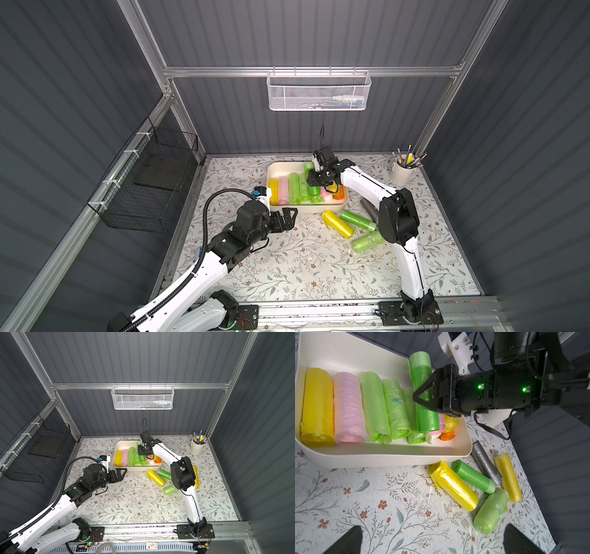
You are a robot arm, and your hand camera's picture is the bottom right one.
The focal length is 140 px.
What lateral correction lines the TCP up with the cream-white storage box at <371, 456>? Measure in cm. Just about 9.6 cm to the left.
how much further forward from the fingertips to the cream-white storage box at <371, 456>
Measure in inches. I'd say 5.4 in.
